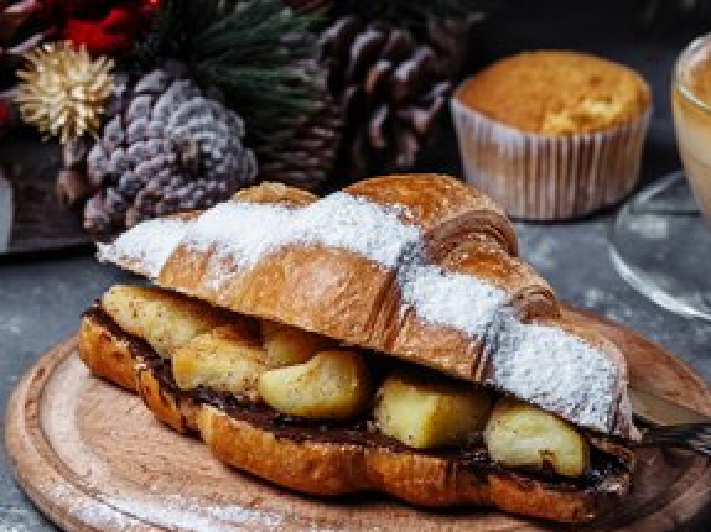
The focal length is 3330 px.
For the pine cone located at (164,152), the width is 6 cm.
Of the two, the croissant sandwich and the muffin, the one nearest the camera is the croissant sandwich.
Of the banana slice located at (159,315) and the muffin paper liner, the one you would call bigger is the muffin paper liner.
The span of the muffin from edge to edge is 6 cm.
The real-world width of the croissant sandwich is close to 9 cm.
